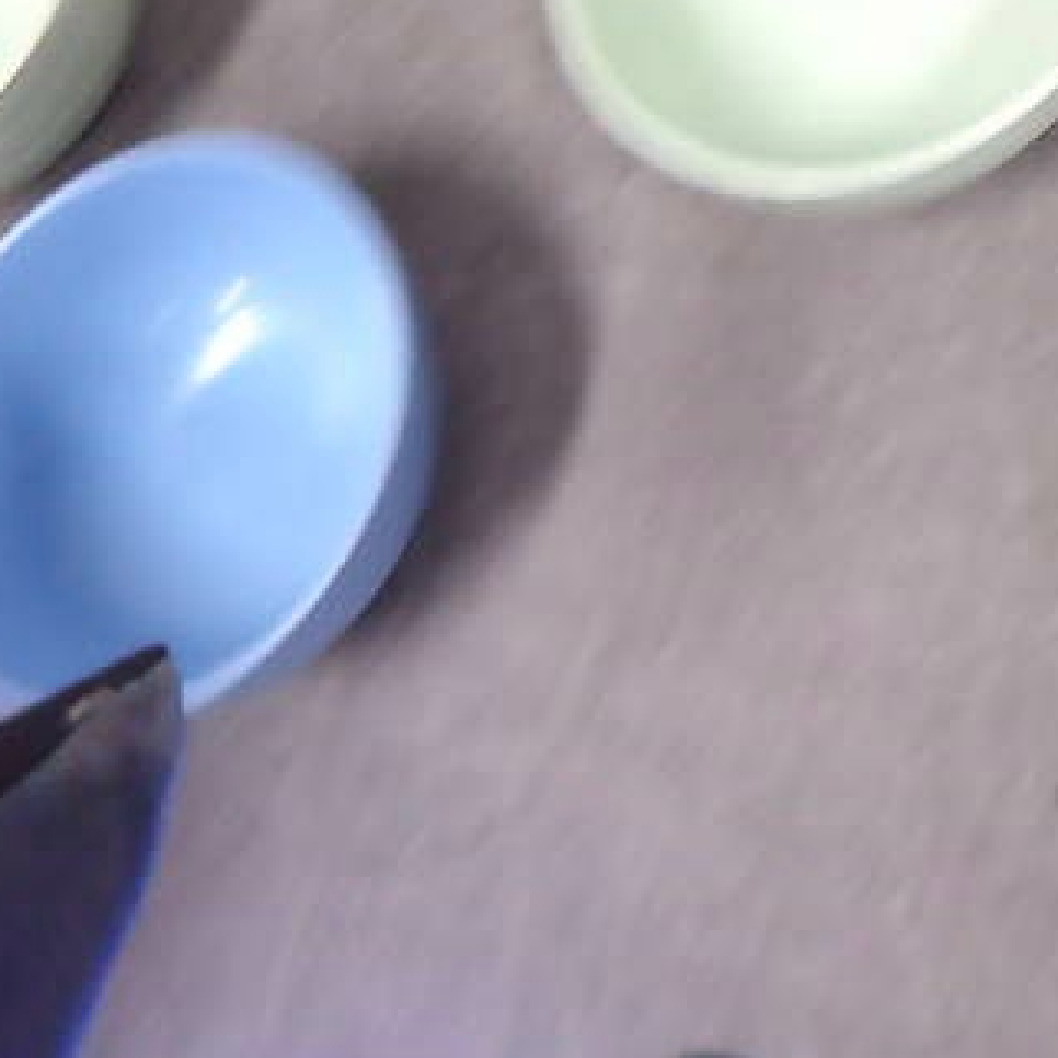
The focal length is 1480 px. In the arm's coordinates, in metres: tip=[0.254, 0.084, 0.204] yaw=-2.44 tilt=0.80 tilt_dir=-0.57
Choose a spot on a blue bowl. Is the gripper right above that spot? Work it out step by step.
Blue bowl: at (165, 422)
Going straight down, the gripper lands at: (952, 866)
Offset right in the picture ~ -0.204 m
Offset up in the picture ~ 0.118 m
Picture right, in the arm's axes = (cos(yaw), sin(yaw)) = (cos(-2.44), sin(-2.44)) = (-0.764, -0.645)
Picture up, in the arm's axes = (-sin(yaw), cos(yaw)) = (0.645, -0.764)
Move = offset right * picture right + offset up * picture up = -0.204 * (-0.764, -0.645) + 0.118 * (0.645, -0.764) = (0.232, 0.041) m
New position = tip + move = (0.254, 0.084) + (0.232, 0.041) = (0.486, 0.125) m
Length of the move = sqrt(0.232**2 + 0.041**2) = 0.236 m
Lined up (within 0.02 m)? 0.236 >= 0.02, so no
